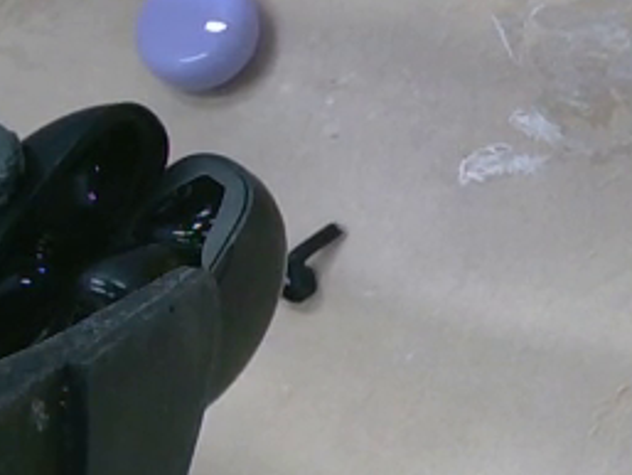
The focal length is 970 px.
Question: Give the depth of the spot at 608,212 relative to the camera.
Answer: Roughly 33.2 cm from the viewpoint.

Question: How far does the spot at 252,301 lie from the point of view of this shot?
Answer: Maybe 17.3 cm.

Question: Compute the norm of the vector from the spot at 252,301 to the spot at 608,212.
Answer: Best guess: 19.6 cm.

